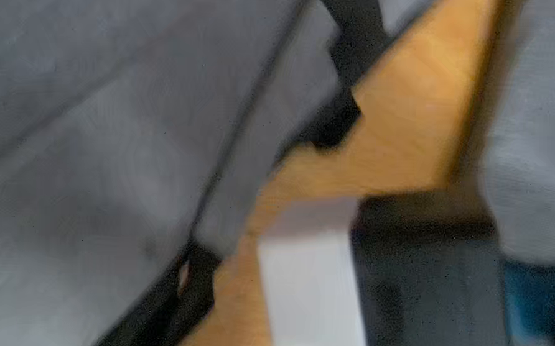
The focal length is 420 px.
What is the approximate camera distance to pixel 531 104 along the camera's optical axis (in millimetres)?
345

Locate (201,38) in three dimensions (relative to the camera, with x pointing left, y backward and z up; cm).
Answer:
(2.9, -15.4, 4.7)

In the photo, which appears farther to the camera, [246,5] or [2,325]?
[246,5]

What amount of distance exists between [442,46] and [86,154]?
0.269 meters

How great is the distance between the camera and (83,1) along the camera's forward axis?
12.1 cm

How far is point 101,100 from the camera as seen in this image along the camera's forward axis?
0.419ft

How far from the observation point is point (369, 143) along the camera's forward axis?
0.274 meters

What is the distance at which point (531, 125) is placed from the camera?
34.4 cm

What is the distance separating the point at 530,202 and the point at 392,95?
0.128 meters

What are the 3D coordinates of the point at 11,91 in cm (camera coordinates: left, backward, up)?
(7.8, -10.8, 2.2)

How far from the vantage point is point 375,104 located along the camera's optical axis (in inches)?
10.75

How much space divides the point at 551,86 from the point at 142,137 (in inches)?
12.67

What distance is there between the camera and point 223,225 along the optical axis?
0.174 m

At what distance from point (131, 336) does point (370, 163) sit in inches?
6.92

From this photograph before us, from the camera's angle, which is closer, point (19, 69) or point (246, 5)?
point (19, 69)

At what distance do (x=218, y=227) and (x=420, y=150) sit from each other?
18.8 cm

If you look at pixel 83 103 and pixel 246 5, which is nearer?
pixel 83 103

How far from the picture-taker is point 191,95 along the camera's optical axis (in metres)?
0.154

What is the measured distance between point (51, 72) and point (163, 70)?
0.130 feet

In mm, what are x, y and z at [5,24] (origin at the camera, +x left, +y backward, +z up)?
(78, -106, 40)

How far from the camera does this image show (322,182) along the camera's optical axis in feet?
0.806
